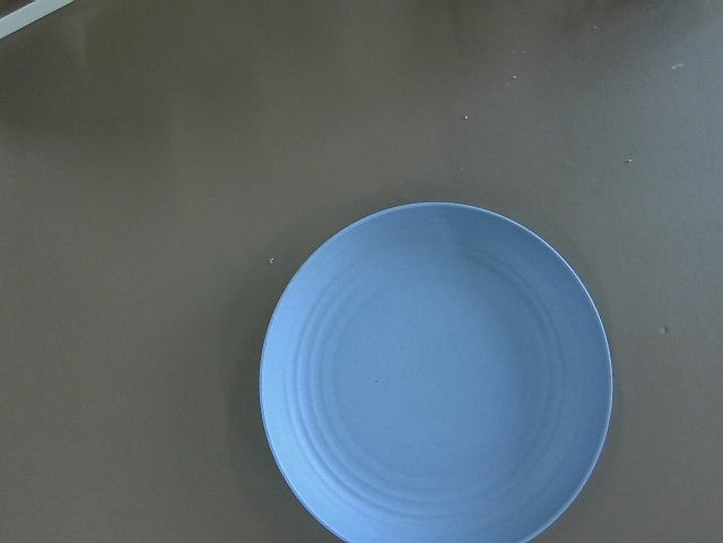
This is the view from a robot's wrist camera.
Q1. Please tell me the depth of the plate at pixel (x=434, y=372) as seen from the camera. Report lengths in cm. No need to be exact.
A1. That's 35 centimetres.

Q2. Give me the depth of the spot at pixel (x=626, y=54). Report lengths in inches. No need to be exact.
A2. Roughly 15 inches.

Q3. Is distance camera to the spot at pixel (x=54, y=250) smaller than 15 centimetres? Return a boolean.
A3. false

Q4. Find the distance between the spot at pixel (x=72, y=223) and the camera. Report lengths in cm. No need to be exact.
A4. Somewhere near 34 centimetres.

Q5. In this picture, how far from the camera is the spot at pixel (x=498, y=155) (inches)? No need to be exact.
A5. Estimated at 15 inches.

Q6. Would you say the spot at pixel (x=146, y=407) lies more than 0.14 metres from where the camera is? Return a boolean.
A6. true

